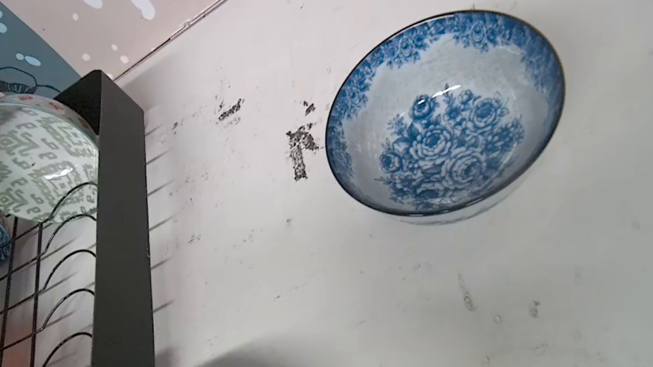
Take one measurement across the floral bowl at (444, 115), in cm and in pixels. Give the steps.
Real size ≈ 10.7 cm
Opposite edges: (371, 51), (519, 176)
Apparent size = sqrt((519 - 371)^2 + (176 - 51)^2) = 194 px
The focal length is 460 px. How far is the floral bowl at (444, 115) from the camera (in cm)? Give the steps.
Depth = focal length * real size / apparent size = 460 * 10.7 / 194 = 25.4 cm
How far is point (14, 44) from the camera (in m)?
0.507
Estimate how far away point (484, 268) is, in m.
0.250
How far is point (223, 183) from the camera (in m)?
0.371
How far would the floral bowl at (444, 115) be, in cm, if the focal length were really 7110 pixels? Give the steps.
Depth = focal length * real size / apparent size = 7110 * 10.7 / 194 = 392.1 cm
